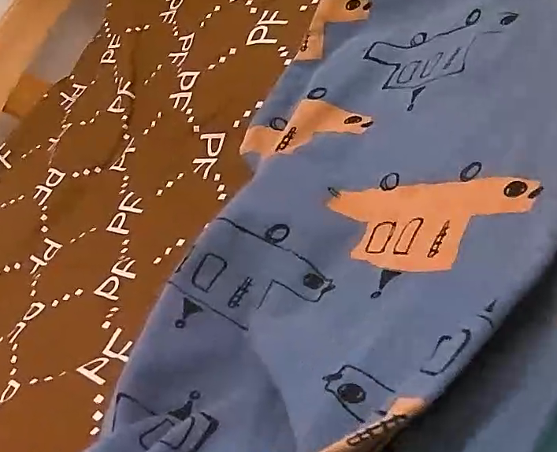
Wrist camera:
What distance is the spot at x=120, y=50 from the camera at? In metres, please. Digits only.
0.527
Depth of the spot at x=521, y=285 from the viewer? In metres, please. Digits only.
0.165
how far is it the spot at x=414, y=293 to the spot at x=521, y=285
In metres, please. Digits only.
0.040
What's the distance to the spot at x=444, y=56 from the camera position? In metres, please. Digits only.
0.264
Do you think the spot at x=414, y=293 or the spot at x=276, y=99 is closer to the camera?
spot at x=414, y=293
